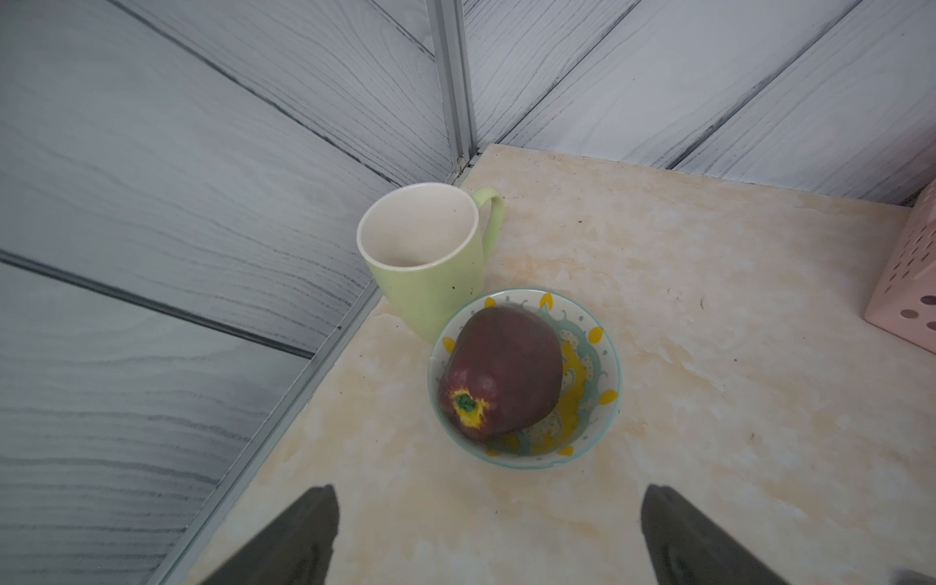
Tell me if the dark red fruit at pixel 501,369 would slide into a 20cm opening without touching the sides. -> yep
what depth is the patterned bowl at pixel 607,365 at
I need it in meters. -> 0.198m
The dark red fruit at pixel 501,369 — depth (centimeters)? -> 17.3cm
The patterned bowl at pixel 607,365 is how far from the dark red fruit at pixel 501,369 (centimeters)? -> 7.0cm
